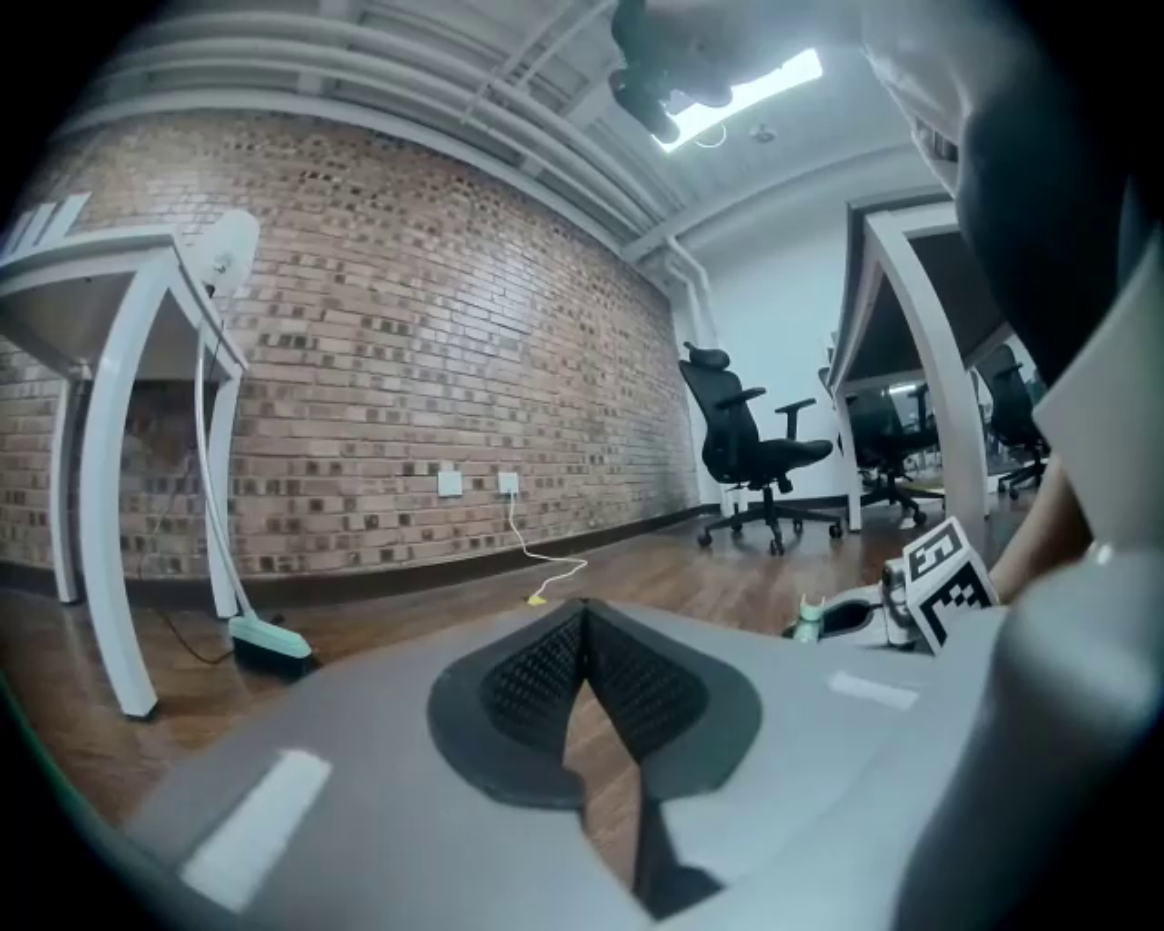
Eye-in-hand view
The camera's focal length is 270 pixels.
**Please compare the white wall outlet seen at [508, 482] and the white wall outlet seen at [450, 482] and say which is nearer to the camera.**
The white wall outlet seen at [450, 482].

